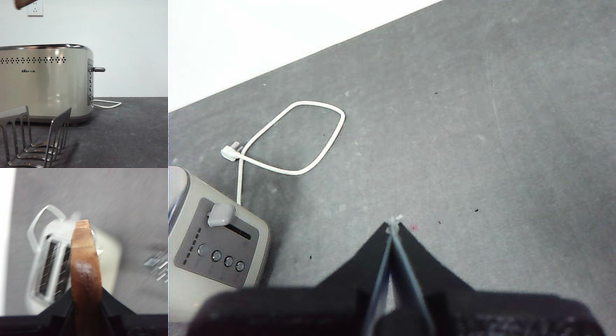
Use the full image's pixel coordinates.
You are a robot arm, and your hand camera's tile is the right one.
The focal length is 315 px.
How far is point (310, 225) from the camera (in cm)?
49.1
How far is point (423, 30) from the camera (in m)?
0.67
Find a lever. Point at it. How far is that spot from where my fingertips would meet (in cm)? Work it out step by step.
Where the fingertips would meet: pixel (397, 228), depth ≈ 13.4 cm
Lever: pixel (221, 214), depth ≈ 36.9 cm
Forward = object depth - fingertip depth = 36.9 - 13.4 = 23.5 cm
Right of the fingertips ≈ -20.5 cm
Down from the fingertips ≈ 2.9 cm
Distance = sqrt(forward^2 + right^2 + down^2) = sqrt(23.5^2 + (-20.5)^2 + 2.9^2) = 31.3 cm
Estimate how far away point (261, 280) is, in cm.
46.4
